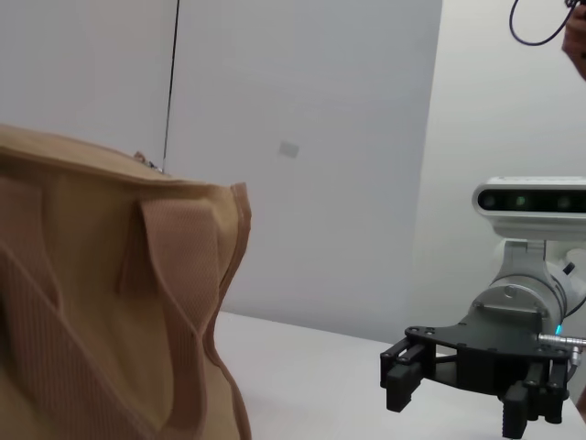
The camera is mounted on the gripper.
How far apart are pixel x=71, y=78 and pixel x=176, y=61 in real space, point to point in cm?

Roughly 22.0 centimetres.

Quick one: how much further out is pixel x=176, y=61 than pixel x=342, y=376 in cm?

Roughly 19.9 centimetres.

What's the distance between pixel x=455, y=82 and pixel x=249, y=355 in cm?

Roughly 103.4 centimetres.

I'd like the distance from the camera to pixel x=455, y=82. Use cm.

Roughly 143.3 centimetres.

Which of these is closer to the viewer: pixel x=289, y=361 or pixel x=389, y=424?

Pixel x=389, y=424.

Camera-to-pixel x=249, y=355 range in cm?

Roughly 67.3 centimetres.

